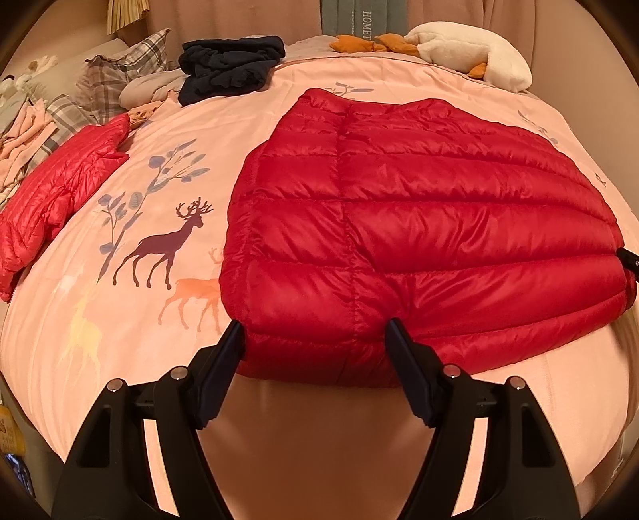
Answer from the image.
Between the surface at [426, 128] and the pink deer-print duvet seen at [119, 340], how far is it? I need it in cm. Return JSON. -> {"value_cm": 29.0}
How far into the scene is the pink deer-print duvet seen at [119, 340], counting from the camera? I need it in cm. Return JSON. -> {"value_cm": 14.0}
which is deeper the surface at [288, 144] or the surface at [273, 468]
Return JSON. -> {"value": "surface at [288, 144]"}
In this picture, how far from the camera is the surface at [426, 128]? I need it in cm. Return JSON. -> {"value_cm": 15.4}
Not the pixel distance, the real one: how far is the surface at [273, 468] from the surface at [416, 281]? I need it in cm. Return JSON. -> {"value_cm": 12.1}
Tell me the distance from the viewpoint to the surface at [416, 281]. I need it in cm. Return JSON. -> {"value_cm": 10.8}
So how far is the surface at [284, 391] from the surface at [369, 405]? I need it in cm. Return JSON. -> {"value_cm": 4.8}
